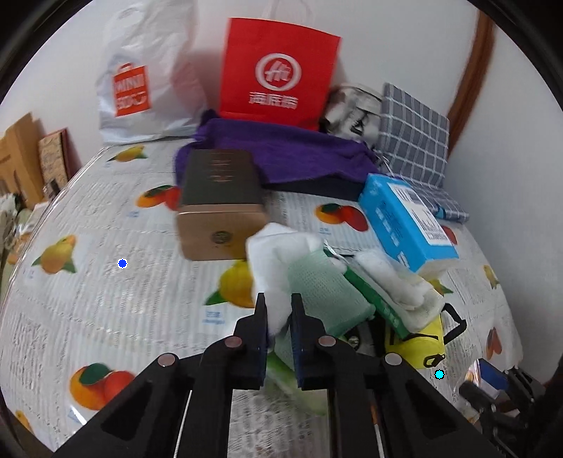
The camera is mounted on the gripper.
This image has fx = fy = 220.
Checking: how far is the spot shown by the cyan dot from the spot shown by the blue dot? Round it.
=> approximately 36 cm
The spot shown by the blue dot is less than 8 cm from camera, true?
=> no
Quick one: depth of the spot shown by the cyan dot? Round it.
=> approximately 16 cm
